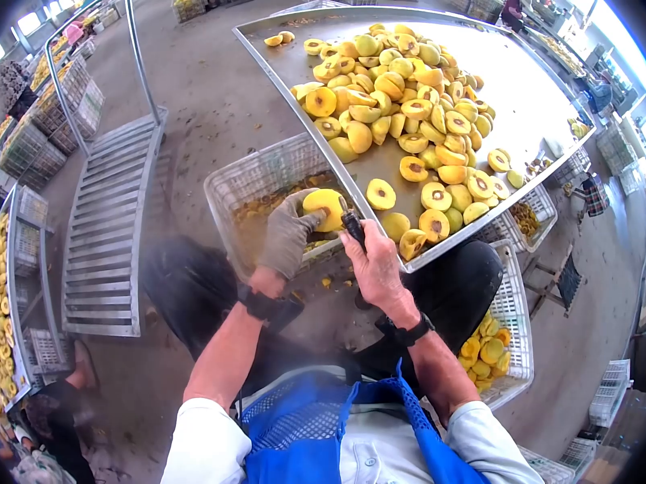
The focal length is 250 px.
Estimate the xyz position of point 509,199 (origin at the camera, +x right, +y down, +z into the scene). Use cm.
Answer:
(47.9, -11.1, 49.8)

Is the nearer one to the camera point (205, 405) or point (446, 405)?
point (205, 405)

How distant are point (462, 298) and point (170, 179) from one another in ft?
3.837

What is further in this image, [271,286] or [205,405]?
[271,286]

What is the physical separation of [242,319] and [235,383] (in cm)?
10.7

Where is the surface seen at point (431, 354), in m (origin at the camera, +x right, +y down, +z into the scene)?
(0.170, 0.172, 0.329)

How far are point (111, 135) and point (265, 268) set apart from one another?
1.209 m

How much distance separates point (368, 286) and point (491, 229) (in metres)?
0.772

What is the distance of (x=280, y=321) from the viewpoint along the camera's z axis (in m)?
0.385

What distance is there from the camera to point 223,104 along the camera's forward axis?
3.511 feet

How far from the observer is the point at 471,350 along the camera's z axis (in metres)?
0.657

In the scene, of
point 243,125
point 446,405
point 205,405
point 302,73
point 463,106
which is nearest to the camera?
point 205,405

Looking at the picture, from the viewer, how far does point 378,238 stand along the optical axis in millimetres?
356

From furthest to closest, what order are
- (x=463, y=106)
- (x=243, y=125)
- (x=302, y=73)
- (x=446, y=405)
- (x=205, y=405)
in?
(x=243, y=125), (x=302, y=73), (x=463, y=106), (x=446, y=405), (x=205, y=405)

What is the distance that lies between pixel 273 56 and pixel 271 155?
393 millimetres

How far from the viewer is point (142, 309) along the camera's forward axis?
66.5 cm

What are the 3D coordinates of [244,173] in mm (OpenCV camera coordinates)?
(-242, -216, 726)

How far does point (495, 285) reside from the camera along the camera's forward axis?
390 millimetres

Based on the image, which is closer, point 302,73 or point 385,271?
point 385,271

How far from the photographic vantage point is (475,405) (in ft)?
0.847

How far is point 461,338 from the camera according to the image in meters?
0.396

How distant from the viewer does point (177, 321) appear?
0.344 metres

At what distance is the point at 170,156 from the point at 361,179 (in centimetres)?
98.9
